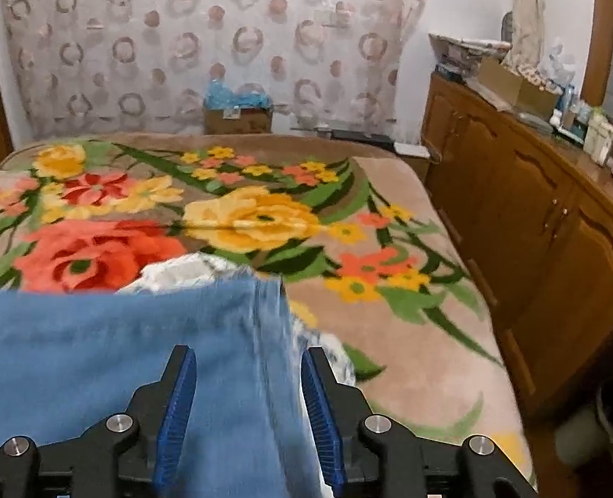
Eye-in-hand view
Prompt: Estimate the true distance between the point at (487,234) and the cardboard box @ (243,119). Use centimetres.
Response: about 123.0cm

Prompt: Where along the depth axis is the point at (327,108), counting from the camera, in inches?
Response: about 69.6in

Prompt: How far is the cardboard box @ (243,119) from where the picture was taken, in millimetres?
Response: about 1648mm

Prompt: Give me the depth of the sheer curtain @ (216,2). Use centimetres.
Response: about 139.1cm

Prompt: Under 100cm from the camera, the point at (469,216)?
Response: no

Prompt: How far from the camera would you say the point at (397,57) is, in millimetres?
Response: about 1622mm

